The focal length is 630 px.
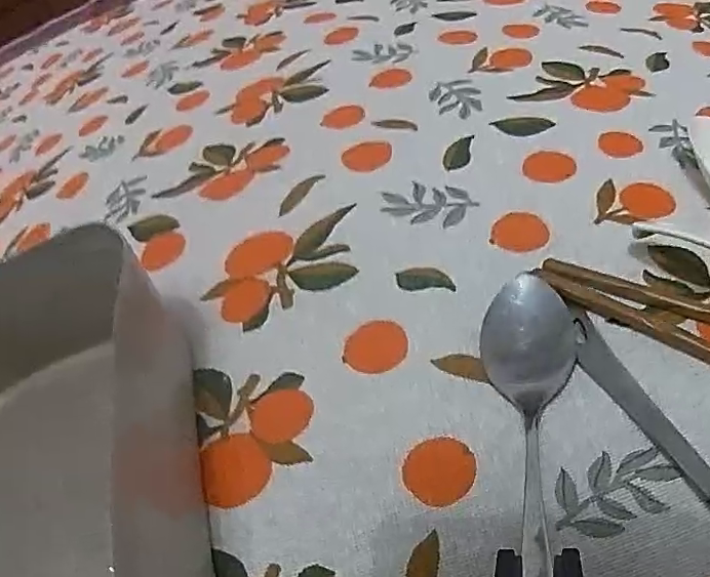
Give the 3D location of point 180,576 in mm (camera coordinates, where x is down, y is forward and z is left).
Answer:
(68, 143, 47)

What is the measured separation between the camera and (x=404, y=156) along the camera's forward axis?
0.268 meters

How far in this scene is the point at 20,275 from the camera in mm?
204

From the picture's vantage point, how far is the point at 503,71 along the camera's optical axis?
0.997 feet

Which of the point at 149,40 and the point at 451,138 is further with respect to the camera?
the point at 149,40

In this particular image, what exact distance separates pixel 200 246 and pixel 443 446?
140 millimetres

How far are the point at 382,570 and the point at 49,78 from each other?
499mm

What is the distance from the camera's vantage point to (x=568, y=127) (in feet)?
0.858

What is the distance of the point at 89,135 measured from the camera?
370 millimetres

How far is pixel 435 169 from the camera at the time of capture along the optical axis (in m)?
0.258

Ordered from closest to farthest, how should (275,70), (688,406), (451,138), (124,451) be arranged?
1. (124,451)
2. (688,406)
3. (451,138)
4. (275,70)

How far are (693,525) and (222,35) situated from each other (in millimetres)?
415

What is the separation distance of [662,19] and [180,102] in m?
0.287

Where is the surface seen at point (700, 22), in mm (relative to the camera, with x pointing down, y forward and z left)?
(-174, 320, -193)

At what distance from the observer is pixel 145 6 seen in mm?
534

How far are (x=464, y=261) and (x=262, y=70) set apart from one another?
0.211m

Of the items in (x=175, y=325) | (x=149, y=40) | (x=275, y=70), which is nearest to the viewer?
(x=175, y=325)

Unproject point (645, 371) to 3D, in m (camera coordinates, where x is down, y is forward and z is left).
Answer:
(0.024, 0.174, -0.087)

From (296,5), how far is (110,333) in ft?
0.970

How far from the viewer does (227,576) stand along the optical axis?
0.165 m

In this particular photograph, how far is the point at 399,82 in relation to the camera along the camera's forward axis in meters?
0.314

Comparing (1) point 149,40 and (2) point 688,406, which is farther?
(1) point 149,40
